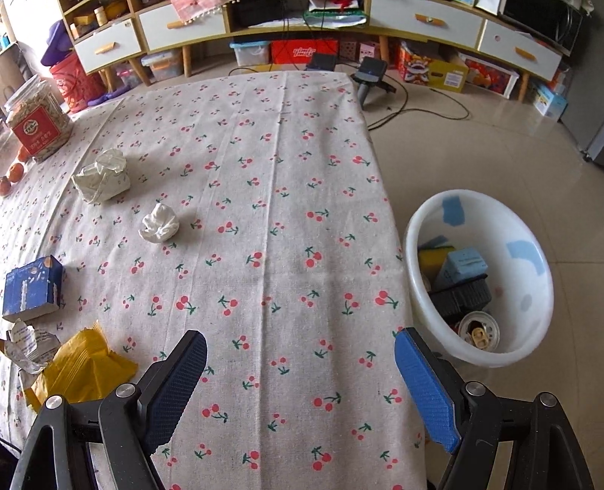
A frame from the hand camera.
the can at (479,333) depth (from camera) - 21.6 centimeters.
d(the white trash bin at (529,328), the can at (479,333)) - 6.5 centimeters.
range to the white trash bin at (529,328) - 20.1 centimeters.
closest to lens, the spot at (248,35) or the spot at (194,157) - The spot at (194,157).
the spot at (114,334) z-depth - 18.6 centimeters.
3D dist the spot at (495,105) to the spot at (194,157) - 140.0 centimeters.
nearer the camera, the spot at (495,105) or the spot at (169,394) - The spot at (169,394).
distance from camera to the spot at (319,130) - 29.1 centimeters.
